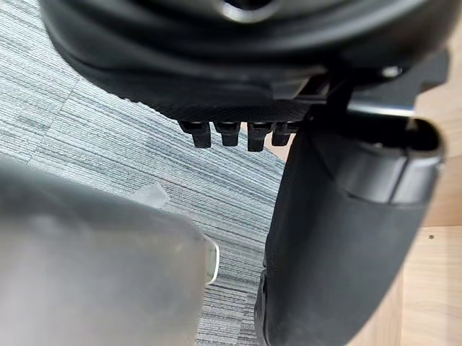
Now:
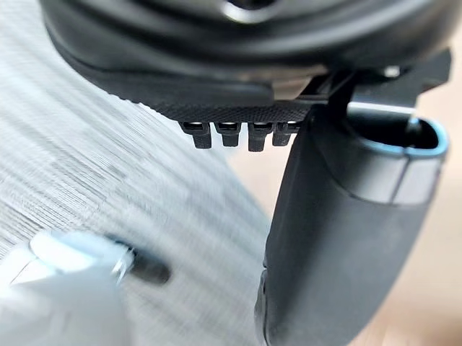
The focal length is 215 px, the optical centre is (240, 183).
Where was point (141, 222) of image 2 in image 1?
[98, 173]
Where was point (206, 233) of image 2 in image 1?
[189, 166]
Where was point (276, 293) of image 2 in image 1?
on the gripper
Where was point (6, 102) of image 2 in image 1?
out of view
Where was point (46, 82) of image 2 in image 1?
out of view
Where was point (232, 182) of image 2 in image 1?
hidden
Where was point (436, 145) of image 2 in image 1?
on the gripper
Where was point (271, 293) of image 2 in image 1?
on the gripper
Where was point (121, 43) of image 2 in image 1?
on the gripper
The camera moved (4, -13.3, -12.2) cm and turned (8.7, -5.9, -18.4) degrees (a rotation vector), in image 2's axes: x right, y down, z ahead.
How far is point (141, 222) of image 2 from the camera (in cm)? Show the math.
Same point in image 1: (98, 173)
Lens distortion: small
Corrected for the turn = (98, 173) rotated by (-8.7, 5.9, 18.4) degrees = (133, 167)
Shift in y = 167 − 222 = -55 px
Pixels from centre = 167 − 183 = -16 px
Depth = (focal length × move down − pixels from centre × move ahead) ÷ shift = (215 × (-13.3) − (-16) × (-12.2)) ÷ (-55) = (-2859.5 − 195.2) ÷ (-55) = -3054.7 ÷ (-55) = 55.5 cm
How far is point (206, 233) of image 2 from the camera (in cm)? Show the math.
Same point in image 1: (189, 166)
Lens distortion: small
Corrected for the turn = (189, 166) rotated by (-8.7, 5.9, 18.4) degrees = (214, 187)
Shift in y = 187 − 233 = -46 px
Pixels from centre = 187 − 183 = 4 px
Depth = (focal length × move down − pixels from centre × move ahead) ÷ shift = (215 × (-13.3) − 4 × (-12.2)) ÷ (-46) = (-2859.5 − (-48.8)) ÷ (-46) = -2810.7 ÷ (-46) = 61.1 cm
